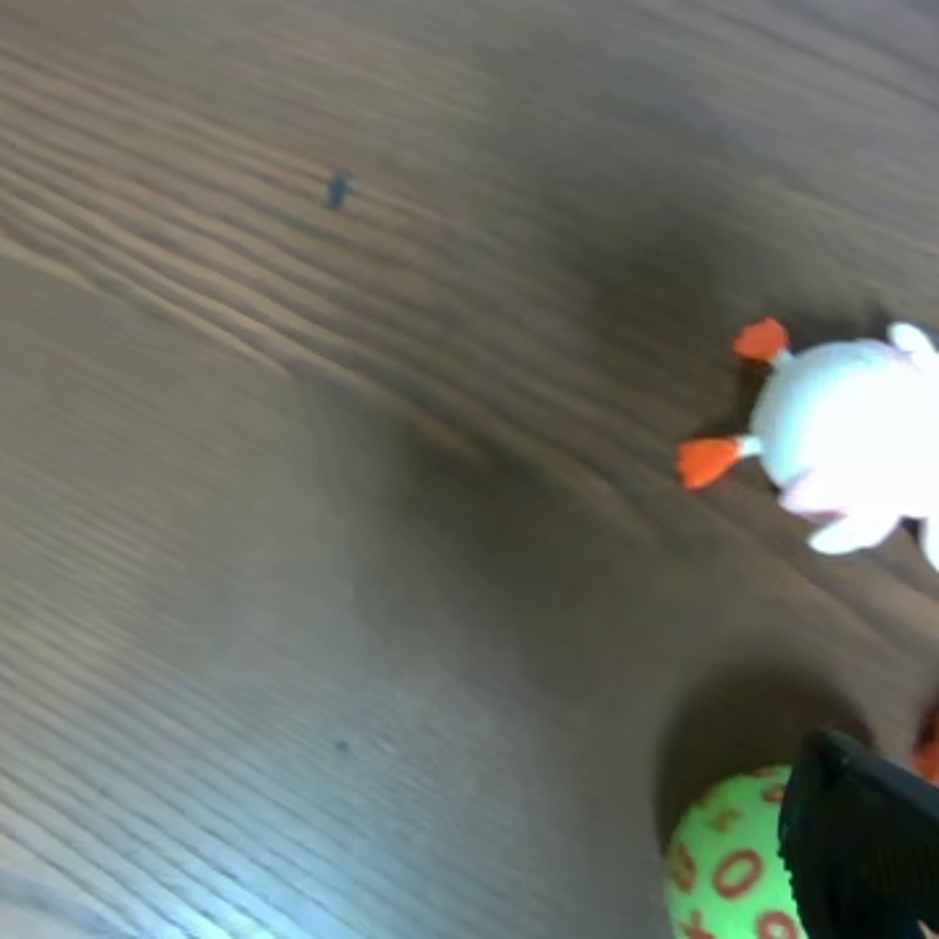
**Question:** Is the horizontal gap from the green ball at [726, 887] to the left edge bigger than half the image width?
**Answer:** Yes

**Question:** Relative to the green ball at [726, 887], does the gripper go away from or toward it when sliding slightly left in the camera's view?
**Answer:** Away from

